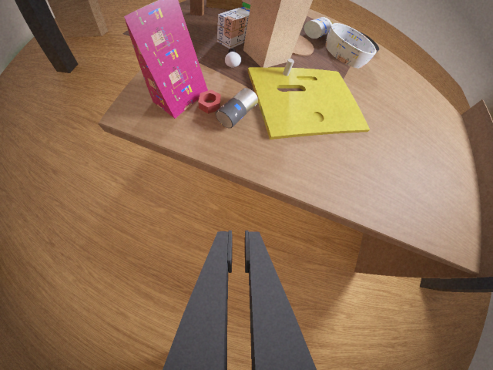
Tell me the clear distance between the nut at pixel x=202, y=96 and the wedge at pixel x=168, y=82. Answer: Approximately 0.005 meters
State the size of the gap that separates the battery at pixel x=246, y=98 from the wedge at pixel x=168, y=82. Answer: Approximately 0.052 meters
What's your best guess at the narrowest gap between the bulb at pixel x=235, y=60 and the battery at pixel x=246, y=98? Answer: Approximately 0.072 meters
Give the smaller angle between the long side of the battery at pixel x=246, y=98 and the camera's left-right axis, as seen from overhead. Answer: Approximately 52°
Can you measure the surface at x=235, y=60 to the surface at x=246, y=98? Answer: Approximately 0.103 meters
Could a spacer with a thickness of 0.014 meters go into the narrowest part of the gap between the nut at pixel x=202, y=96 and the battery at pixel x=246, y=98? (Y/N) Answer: N
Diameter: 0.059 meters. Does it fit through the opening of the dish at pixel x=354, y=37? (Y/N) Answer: Y
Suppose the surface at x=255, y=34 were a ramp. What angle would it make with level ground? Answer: Approximately 90°
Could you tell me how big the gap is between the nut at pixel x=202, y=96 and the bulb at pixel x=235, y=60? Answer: Approximately 0.075 meters
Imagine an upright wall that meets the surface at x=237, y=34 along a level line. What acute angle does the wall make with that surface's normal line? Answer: Approximately 90°
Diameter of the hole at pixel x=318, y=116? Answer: Approximately 0.021 meters
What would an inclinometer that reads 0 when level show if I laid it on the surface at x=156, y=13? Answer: Approximately 70°
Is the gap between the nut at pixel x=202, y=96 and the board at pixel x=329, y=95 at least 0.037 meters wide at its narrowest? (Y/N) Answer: Y
